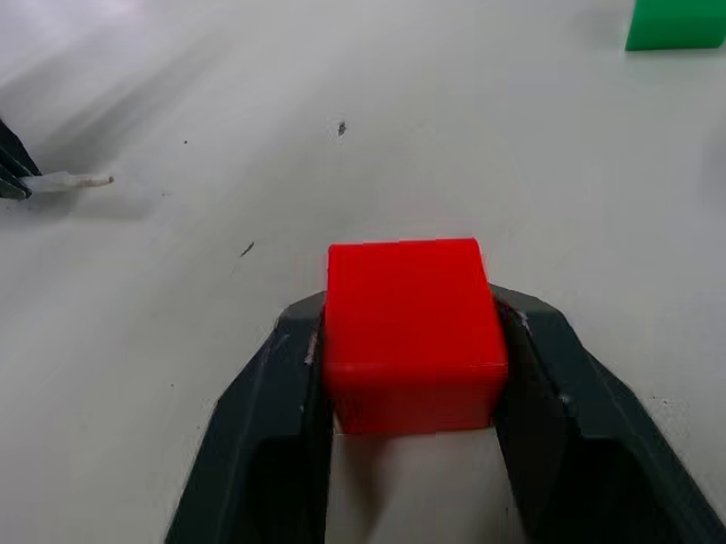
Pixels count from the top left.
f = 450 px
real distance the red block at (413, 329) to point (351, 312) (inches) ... 0.5
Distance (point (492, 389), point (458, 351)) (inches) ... 0.3
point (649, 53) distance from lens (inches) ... 6.1
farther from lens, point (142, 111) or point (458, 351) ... point (142, 111)
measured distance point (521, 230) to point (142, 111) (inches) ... 7.3
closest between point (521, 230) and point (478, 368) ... point (478, 368)
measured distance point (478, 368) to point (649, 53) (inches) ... 5.9
